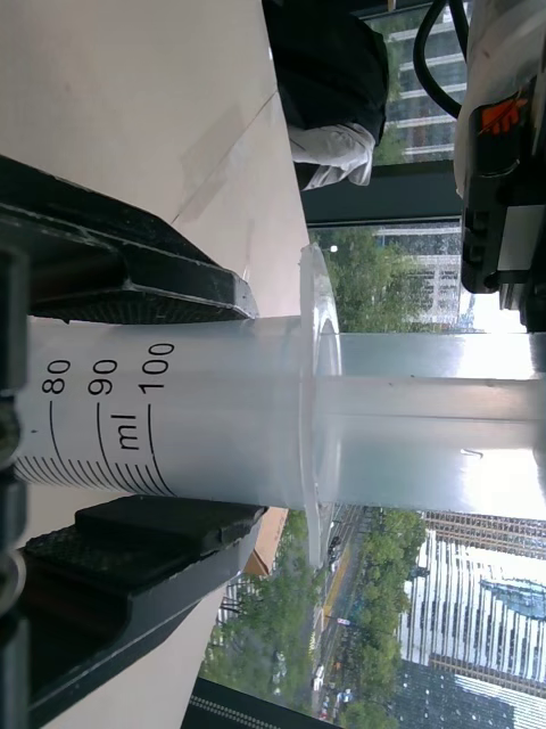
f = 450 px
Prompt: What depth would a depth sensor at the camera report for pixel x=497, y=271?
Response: 0.152 m

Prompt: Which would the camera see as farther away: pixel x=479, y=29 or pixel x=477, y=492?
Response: pixel x=479, y=29

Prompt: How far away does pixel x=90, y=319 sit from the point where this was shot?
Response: 0.078 m

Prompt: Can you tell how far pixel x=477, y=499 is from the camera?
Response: 0.075 m

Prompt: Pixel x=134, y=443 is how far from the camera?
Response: 0.080 m

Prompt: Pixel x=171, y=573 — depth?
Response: 0.063 m

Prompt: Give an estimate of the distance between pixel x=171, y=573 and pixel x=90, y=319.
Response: 0.044 m

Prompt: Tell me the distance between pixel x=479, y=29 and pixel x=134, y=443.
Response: 0.191 m

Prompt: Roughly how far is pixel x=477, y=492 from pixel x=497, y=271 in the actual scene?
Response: 0.102 m

